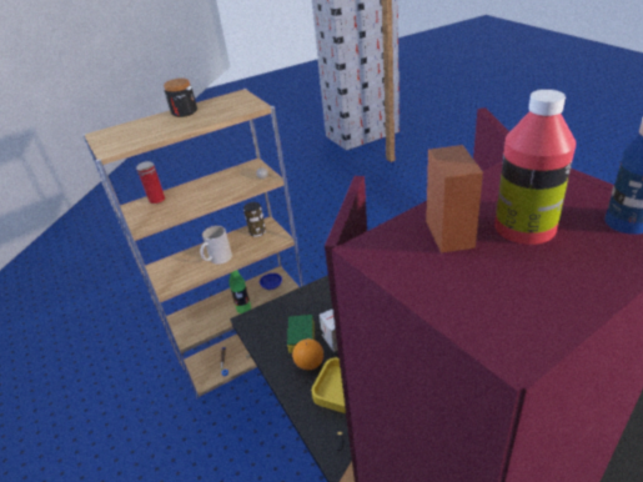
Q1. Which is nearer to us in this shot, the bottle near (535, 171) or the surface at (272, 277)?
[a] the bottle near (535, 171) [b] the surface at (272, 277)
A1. a

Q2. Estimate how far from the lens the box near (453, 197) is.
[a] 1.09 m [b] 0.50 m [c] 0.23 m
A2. b

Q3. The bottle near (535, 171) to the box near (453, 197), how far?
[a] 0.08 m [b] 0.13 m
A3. a

